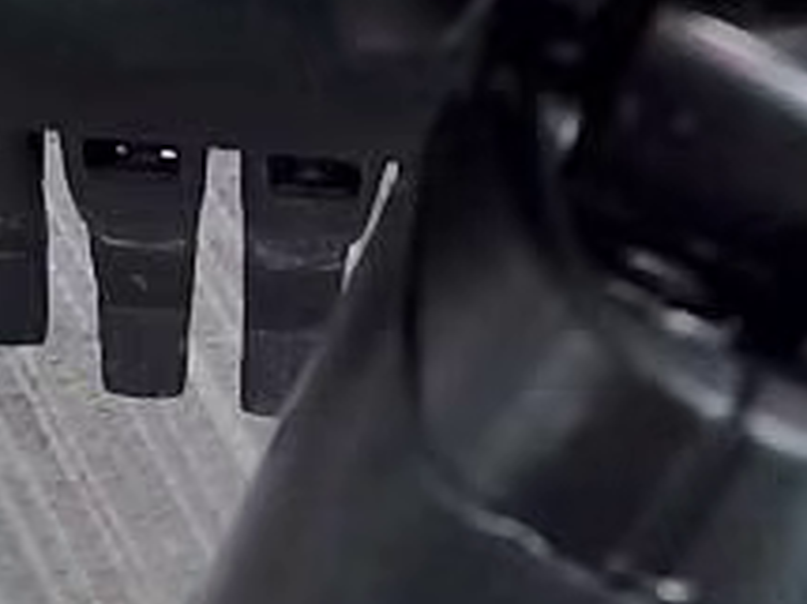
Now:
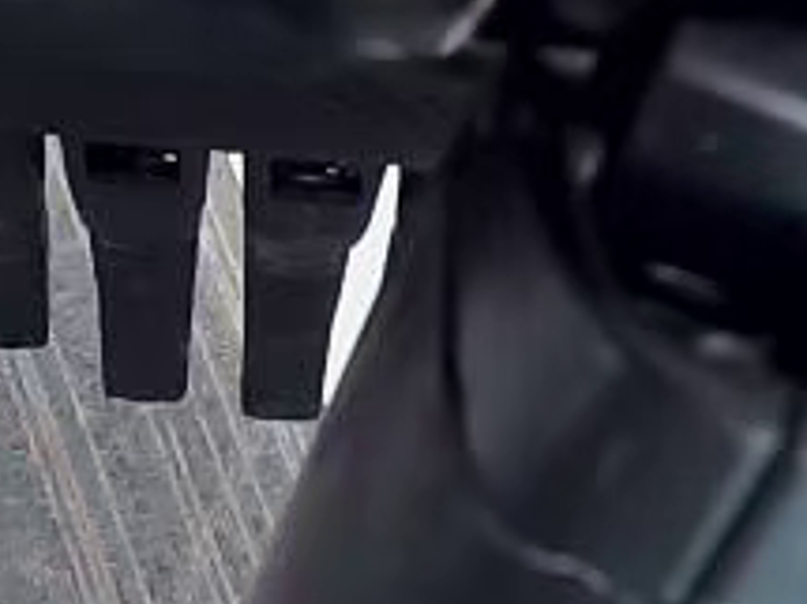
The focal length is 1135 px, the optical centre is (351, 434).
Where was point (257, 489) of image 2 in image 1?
hidden
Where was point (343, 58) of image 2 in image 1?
on the gripper
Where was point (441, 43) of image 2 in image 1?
on the gripper
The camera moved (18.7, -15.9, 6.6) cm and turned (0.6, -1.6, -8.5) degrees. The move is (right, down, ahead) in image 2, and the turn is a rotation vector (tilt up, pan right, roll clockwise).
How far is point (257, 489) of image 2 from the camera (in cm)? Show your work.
Same point in image 1: hidden, so can't triangulate
Depth by eye ≈ 64.8 cm
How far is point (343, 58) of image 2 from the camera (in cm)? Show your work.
Same point in image 1: it moves with the camera, so can't triangulate
Depth by eye ≈ 5.8 cm
